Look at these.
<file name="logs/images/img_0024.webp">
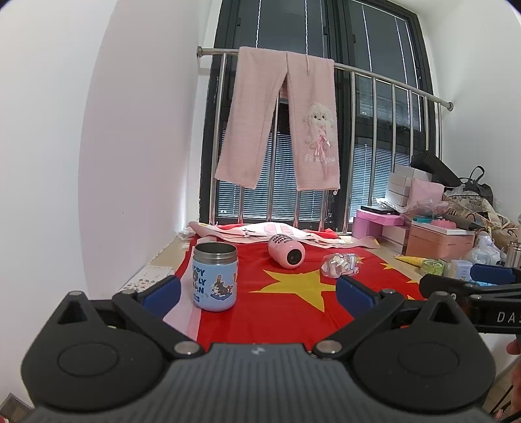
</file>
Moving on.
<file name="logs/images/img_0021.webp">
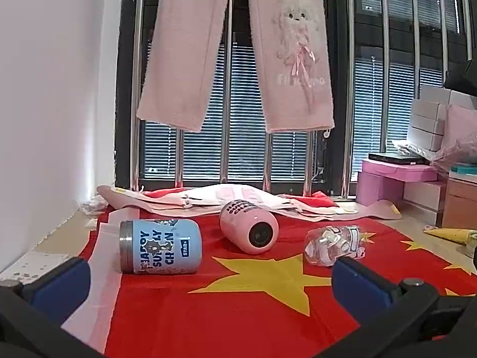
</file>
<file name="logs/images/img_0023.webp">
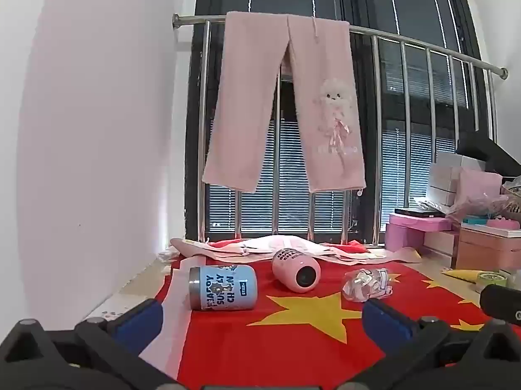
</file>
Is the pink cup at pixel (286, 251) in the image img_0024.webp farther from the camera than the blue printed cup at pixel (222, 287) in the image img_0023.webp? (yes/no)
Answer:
yes
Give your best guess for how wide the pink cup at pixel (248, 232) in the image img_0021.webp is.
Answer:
approx. 7.5 cm
